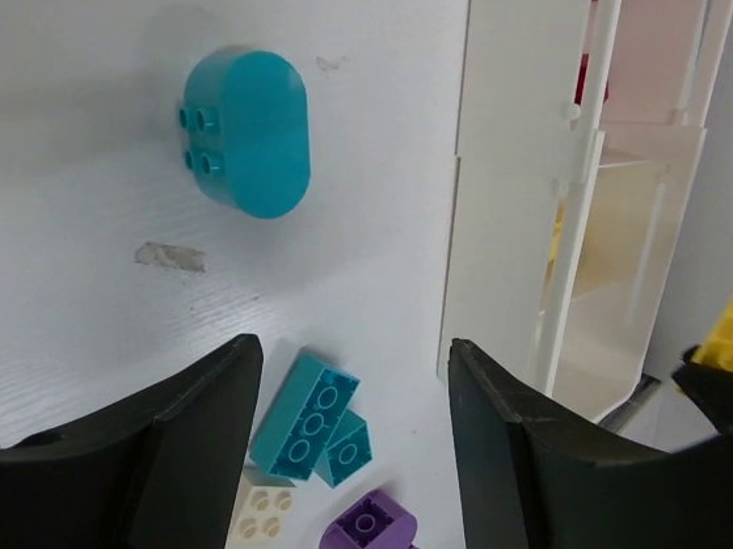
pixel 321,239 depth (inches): 10.7
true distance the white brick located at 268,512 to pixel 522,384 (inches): 8.6
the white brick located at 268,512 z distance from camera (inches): 10.8
